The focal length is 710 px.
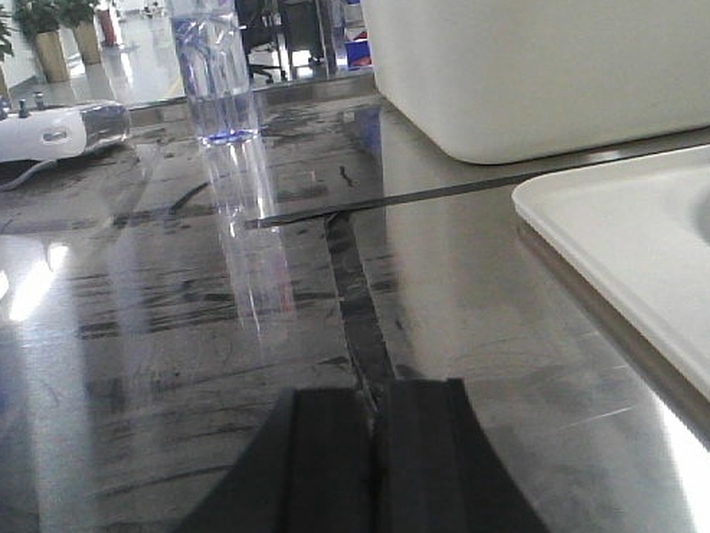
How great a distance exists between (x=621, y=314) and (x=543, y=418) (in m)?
0.076

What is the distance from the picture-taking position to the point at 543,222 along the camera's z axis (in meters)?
0.370

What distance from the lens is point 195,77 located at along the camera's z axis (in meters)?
0.631

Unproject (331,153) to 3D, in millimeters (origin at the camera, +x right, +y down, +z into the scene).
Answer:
(-18, -93, 585)

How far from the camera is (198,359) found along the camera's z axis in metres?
0.314

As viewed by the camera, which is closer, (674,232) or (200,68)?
(674,232)

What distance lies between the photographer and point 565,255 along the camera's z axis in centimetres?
34.3

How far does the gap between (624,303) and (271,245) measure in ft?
0.682

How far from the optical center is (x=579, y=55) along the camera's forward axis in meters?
0.448

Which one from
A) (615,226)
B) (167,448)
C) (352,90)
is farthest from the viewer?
(352,90)

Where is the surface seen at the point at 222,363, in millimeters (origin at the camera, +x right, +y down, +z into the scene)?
(-57, 42, 307)

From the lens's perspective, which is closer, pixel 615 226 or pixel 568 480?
pixel 568 480

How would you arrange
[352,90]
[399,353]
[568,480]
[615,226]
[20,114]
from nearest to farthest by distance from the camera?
1. [568,480]
2. [399,353]
3. [615,226]
4. [20,114]
5. [352,90]

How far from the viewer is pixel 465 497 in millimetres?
83

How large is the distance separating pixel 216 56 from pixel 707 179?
15.87 inches

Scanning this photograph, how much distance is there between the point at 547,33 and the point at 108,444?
34.4cm

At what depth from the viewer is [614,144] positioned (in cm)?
49.4

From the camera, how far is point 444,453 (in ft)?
0.295

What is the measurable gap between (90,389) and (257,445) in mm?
230

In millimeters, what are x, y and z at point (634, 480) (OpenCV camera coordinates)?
(84, 64, 214)

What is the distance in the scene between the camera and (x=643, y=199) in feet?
1.291

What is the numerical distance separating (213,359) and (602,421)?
0.532ft

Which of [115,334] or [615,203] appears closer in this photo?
[115,334]
